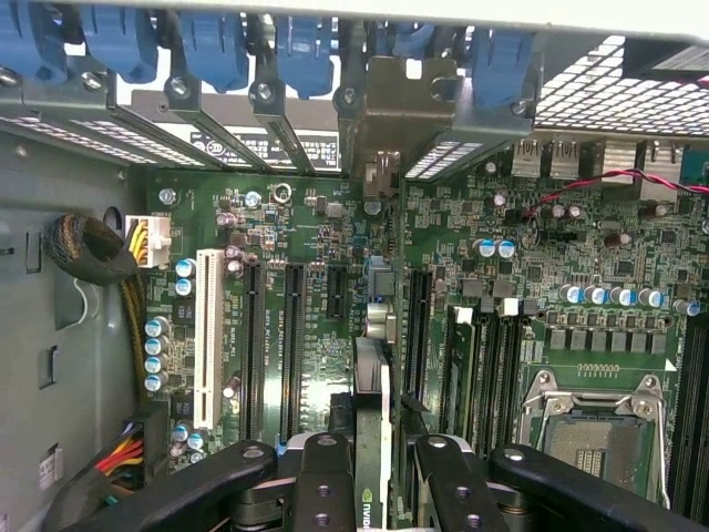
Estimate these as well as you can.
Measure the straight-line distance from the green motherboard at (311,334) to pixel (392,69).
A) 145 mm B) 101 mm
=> A
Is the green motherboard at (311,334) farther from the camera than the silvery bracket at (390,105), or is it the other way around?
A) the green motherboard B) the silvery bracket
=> A
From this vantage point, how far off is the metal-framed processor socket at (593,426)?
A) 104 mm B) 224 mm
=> B
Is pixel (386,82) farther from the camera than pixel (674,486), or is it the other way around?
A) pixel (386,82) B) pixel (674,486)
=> B
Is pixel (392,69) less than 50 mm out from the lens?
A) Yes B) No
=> B
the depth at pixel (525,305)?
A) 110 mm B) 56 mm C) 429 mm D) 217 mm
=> D
